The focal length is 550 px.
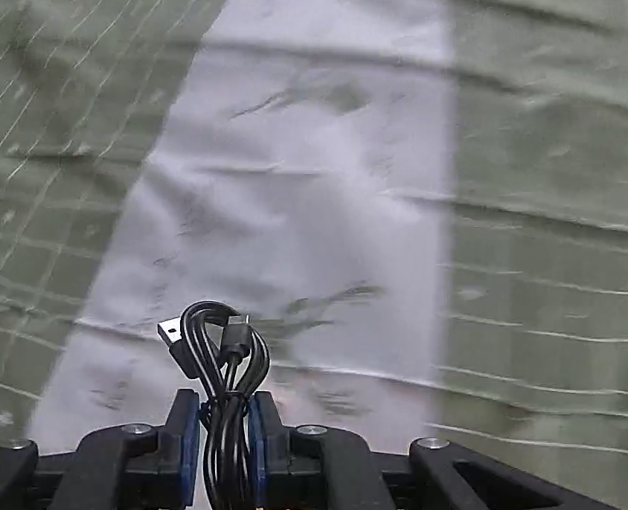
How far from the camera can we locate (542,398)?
401 millimetres

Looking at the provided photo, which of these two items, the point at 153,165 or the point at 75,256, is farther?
the point at 153,165

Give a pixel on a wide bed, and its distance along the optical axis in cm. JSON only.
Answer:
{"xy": [287, 84], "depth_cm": 59.4}

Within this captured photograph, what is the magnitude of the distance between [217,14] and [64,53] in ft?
0.685

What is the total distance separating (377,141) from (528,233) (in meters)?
0.173

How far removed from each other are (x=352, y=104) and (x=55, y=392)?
406 millimetres

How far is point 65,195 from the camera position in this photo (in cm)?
50.9

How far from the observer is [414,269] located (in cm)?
46.0

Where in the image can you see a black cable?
[225, 388]

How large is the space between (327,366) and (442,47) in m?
0.433

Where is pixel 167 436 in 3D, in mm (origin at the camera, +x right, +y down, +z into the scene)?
(-27, 35, 99)

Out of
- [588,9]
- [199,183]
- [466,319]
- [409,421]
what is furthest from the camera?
[588,9]

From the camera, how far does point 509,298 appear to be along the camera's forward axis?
449mm

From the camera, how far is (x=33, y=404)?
0.390m

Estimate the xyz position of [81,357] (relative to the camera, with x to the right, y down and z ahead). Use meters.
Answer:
(-0.186, 0.083, 0.415)

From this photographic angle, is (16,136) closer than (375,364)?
No

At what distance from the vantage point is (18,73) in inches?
24.56

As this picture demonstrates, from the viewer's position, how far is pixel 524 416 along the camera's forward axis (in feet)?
1.290

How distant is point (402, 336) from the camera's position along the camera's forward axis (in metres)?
0.423
